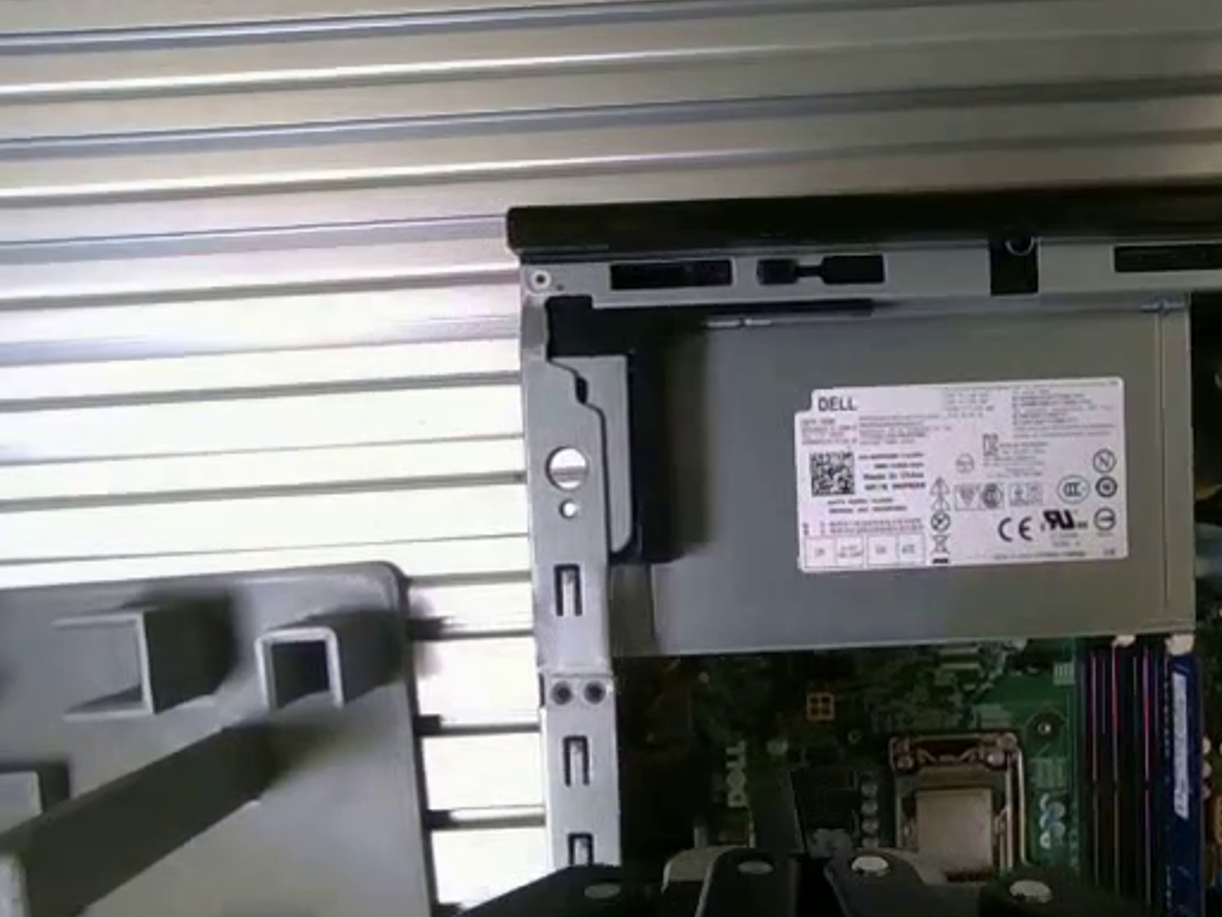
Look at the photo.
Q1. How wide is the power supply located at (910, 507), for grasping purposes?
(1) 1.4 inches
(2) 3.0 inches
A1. (2) 3.0 inches

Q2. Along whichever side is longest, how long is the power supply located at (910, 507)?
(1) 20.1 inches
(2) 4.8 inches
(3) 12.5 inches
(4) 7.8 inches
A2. (2) 4.8 inches

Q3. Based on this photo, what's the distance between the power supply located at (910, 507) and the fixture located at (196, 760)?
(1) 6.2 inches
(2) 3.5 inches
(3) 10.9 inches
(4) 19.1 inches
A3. (3) 10.9 inches

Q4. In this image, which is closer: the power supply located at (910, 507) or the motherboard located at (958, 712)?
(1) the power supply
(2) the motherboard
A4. (1) the power supply

